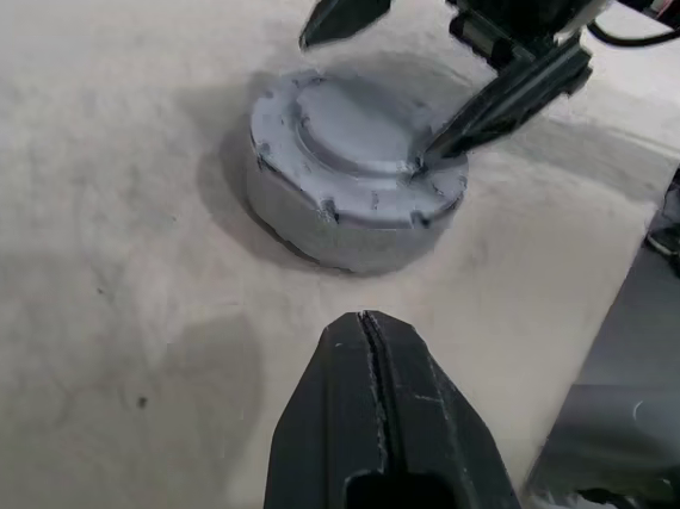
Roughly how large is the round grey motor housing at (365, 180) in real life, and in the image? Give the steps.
Physical span ≈ 8.4 cm
Edge pixels: (251, 130), (452, 219)
Apparent span = sqrt((452 - 251)^2 + (219 - 130)^2) = 220 px
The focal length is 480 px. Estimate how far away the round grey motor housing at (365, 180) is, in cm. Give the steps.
Depth = focal length * physical span / apparent span = 480 * 8.4 / 220 = 18.3 cm
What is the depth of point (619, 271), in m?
0.231
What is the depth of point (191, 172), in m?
0.211
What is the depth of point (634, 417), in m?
0.381
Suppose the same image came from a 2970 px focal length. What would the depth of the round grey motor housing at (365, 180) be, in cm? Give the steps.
Depth = focal length * physical span / apparent span = 2970 * 8.4 / 220 = 113.4 cm
